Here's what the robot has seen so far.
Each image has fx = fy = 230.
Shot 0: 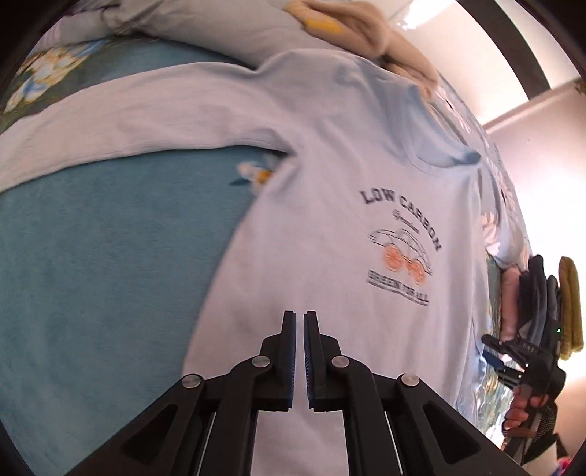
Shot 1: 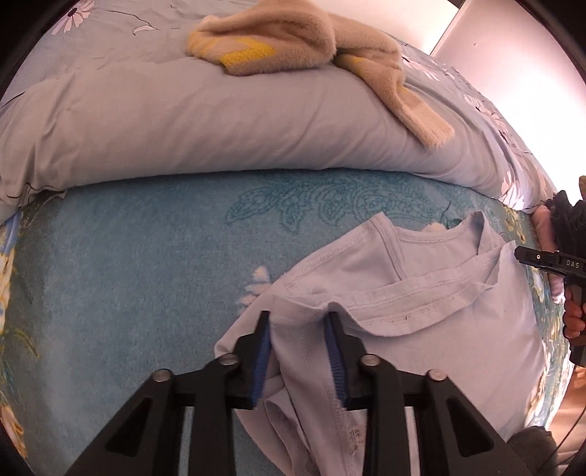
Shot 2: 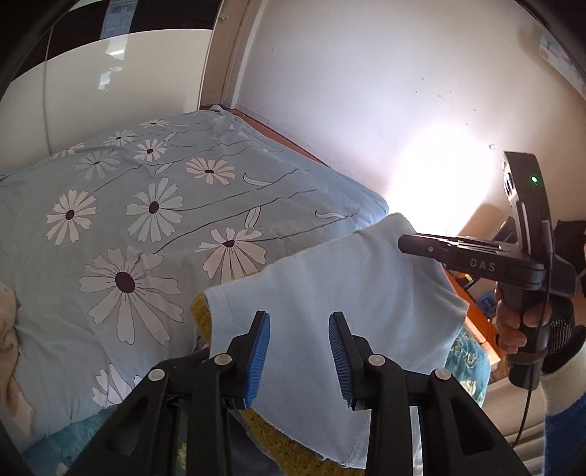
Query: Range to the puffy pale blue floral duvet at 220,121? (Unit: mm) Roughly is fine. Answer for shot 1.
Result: Along the camera's viewing axis, the puffy pale blue floral duvet at 220,121 is 128 mm out.
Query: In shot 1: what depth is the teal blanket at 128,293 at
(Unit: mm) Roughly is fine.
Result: From the lens, the teal blanket at 128,293 is about 117 mm away.
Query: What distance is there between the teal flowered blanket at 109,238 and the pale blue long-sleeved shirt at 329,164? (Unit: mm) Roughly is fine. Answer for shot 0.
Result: The segment joining the teal flowered blanket at 109,238 and the pale blue long-sleeved shirt at 329,164 has a length of 198 mm.
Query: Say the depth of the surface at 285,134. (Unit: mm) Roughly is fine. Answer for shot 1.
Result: Measured from the camera, the surface at 285,134 is 149 mm away.
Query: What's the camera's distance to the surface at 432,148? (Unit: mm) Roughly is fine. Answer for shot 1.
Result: Looking through the camera, the surface at 432,148 is about 190 mm away.
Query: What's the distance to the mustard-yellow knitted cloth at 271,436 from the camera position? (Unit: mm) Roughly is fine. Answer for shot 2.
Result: In camera coordinates, the mustard-yellow knitted cloth at 271,436 has a depth of 117 mm.
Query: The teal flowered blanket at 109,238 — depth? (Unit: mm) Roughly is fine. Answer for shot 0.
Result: The teal flowered blanket at 109,238 appears at a camera distance of 115 mm.
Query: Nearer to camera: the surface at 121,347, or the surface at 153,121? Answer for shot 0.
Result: Looking at the surface at 121,347 and the surface at 153,121, the camera sits closer to the surface at 121,347.
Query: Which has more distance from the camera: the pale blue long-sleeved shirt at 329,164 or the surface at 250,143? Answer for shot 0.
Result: Looking at the surface at 250,143 and the pale blue long-sleeved shirt at 329,164, the one further back is the pale blue long-sleeved shirt at 329,164.
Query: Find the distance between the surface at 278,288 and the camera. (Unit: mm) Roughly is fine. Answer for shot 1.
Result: In camera coordinates, the surface at 278,288 has a depth of 134 mm.
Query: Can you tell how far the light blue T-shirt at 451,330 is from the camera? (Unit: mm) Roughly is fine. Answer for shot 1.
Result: The camera is separated from the light blue T-shirt at 451,330 by 153 mm.
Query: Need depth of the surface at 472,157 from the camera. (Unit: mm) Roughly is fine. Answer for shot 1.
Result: The z-distance from the camera to the surface at 472,157 is 221 mm.
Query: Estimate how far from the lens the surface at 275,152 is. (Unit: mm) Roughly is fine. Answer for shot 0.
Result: In camera coordinates, the surface at 275,152 has a depth of 184 mm.
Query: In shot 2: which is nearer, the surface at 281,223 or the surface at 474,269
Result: Between the surface at 281,223 and the surface at 474,269, the one more in the foreground is the surface at 474,269.
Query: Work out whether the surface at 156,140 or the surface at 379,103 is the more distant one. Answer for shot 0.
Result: Of the surface at 156,140 and the surface at 379,103, the one sitting further away is the surface at 379,103.
